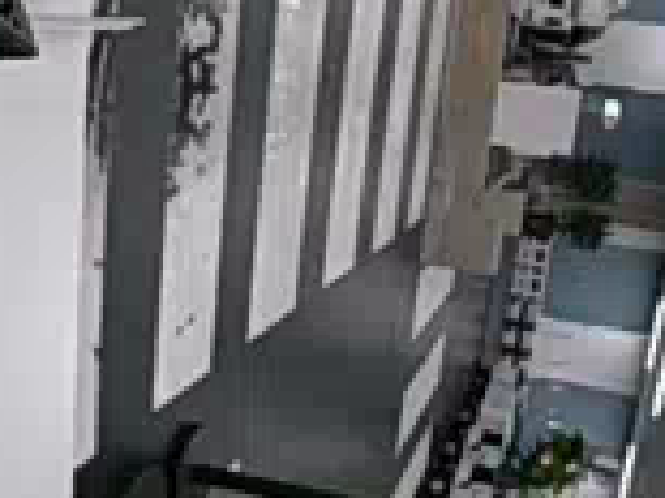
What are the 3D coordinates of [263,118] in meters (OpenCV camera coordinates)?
(-0.228, -0.441, 3.202)

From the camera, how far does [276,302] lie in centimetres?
367.6

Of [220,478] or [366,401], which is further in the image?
[366,401]

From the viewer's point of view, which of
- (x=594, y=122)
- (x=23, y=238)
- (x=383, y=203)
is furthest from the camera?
(x=594, y=122)

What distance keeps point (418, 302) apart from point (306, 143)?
11.670 feet

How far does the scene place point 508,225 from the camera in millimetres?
8471

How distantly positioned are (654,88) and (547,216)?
8.254ft

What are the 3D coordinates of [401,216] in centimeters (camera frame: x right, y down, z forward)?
(43.1, -19.3, 576.9)

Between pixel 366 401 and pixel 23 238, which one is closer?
pixel 23 238

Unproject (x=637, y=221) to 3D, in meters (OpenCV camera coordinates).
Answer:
(4.724, -0.423, 14.282)

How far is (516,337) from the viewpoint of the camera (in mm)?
14792

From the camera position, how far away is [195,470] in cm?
296.7

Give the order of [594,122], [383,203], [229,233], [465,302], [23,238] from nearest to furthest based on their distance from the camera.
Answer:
[23,238], [229,233], [383,203], [465,302], [594,122]

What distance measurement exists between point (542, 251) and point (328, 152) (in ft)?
37.262

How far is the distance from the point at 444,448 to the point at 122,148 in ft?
26.537

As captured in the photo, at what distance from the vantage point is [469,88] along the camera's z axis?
7.076 meters

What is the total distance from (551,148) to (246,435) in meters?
6.206

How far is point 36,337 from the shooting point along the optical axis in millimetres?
637

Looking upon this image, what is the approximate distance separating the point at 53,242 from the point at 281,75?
8.896ft

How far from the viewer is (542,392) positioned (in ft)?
48.562

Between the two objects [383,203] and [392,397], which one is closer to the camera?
[383,203]

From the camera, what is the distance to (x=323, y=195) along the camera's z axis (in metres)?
4.054

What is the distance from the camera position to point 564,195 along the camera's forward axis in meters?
14.617
